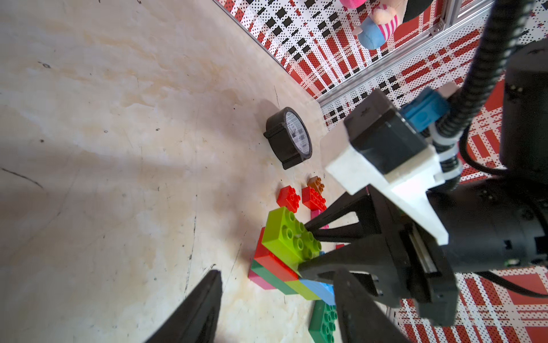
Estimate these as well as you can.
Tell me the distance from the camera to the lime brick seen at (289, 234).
That's 171 millimeters.

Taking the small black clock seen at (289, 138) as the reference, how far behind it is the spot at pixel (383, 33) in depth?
I'd say 127 millimeters.

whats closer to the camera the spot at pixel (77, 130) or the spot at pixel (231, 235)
The spot at pixel (77, 130).

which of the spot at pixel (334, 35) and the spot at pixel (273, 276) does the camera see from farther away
The spot at pixel (334, 35) is the more distant one.

